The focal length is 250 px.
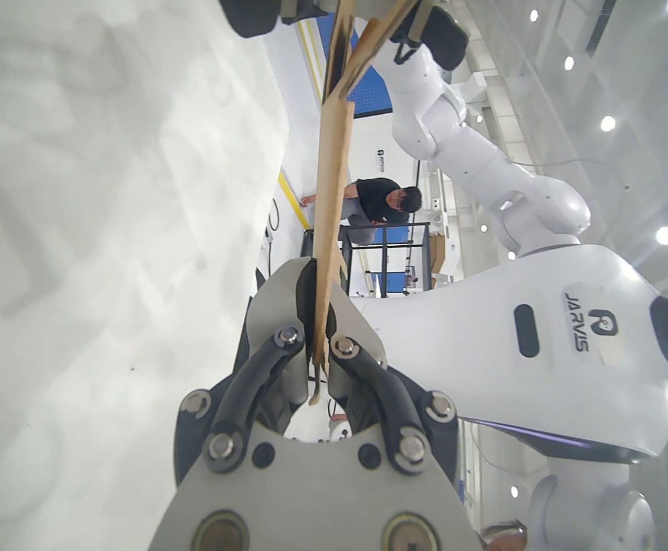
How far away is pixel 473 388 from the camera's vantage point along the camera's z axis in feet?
1.121

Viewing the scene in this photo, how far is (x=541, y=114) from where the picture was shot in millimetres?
3739

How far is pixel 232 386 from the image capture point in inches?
2.87

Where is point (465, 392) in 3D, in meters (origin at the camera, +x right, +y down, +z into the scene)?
(0.209, 0.162, 0.350)

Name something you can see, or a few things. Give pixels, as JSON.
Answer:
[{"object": "board", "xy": [331, 173]}]

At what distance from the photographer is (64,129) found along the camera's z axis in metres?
0.162

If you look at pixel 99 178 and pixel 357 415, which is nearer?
pixel 357 415

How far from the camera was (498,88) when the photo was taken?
14.435 feet

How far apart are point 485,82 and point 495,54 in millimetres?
786

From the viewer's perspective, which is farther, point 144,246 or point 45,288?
point 144,246

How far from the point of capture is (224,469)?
5.3cm

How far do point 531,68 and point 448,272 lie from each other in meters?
4.577

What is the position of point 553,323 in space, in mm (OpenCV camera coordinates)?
(286, 54, 291)

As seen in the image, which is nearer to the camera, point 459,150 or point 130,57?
point 130,57

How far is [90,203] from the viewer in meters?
0.183

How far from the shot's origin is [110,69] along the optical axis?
0.189 metres

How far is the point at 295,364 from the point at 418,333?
0.379 m

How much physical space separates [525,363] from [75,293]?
0.467 metres
